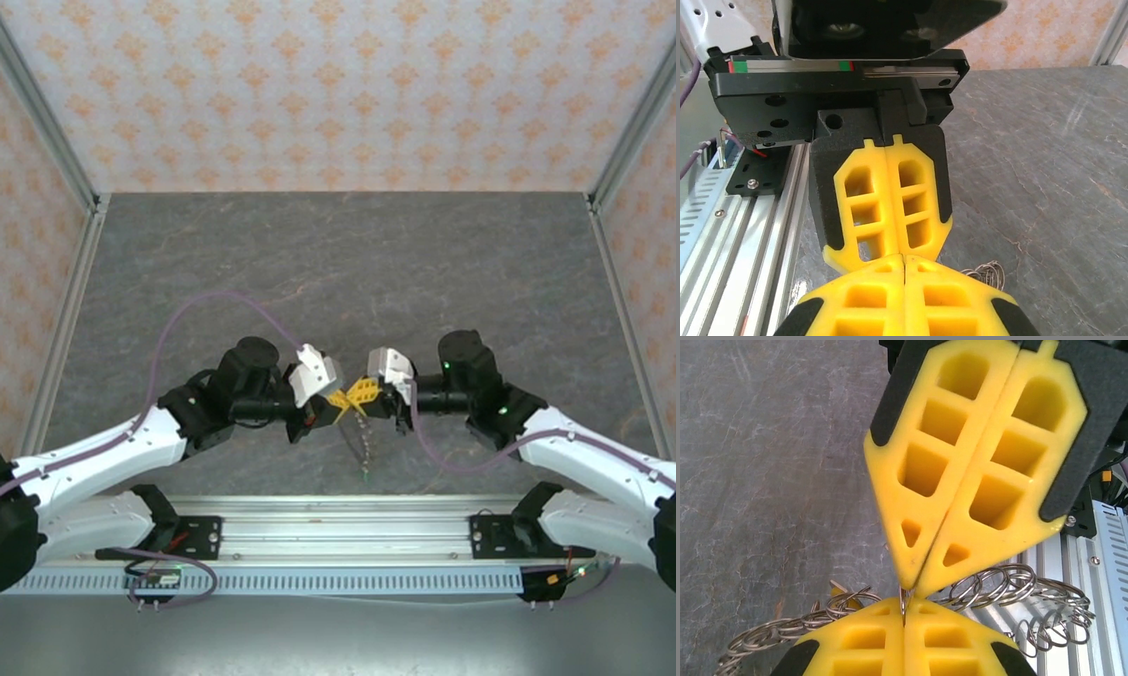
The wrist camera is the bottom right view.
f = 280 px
**In this picture, how far from the camera is the small yellow-headed key at pixel <837, 593>? Tell me briefly.**
About 241 millimetres from the camera.

**Relative to the TCP, is the small yellow-headed key at pixel <837, 593> off to the right?**
no

